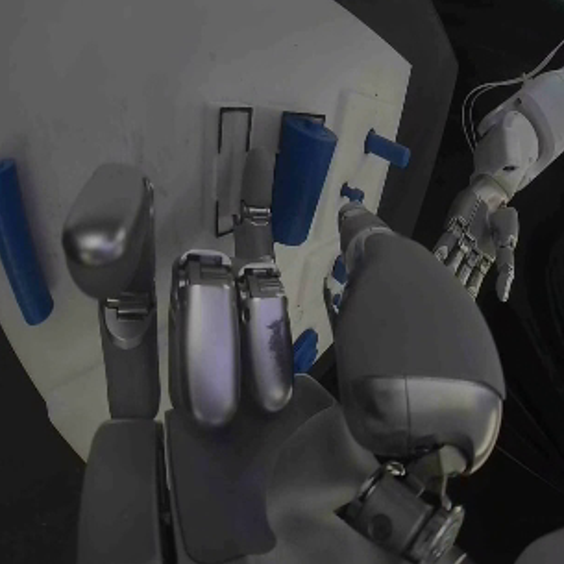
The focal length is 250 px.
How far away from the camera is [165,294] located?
0.136 meters

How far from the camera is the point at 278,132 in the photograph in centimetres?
12.8

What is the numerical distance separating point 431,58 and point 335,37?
292mm

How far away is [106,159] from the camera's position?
8.3 centimetres

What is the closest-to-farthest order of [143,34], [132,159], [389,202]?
[143,34], [132,159], [389,202]

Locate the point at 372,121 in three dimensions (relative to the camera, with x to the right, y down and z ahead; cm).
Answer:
(9.1, -12.7, 21.5)

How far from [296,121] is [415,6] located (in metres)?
0.258

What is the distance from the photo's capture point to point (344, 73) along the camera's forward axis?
0.162m

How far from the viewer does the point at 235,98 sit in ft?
0.370

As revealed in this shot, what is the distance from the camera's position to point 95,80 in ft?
0.214

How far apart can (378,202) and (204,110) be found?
0.903ft

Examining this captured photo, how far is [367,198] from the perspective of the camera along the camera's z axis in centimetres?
27.6

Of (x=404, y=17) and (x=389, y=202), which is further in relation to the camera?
(x=389, y=202)

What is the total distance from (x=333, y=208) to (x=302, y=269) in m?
0.056

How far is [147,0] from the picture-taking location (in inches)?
2.47

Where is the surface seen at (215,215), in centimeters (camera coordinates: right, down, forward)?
(-3.6, -2.8, 12.9)

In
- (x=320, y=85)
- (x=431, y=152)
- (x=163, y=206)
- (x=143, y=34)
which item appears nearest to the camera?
(x=143, y=34)

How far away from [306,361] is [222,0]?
0.304 meters

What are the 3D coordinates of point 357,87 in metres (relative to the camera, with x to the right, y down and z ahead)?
(0.066, -0.133, 0.180)

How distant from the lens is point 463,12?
2.136 feet

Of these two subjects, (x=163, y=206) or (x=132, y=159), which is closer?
(x=132, y=159)

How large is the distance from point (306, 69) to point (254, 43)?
4.5 centimetres
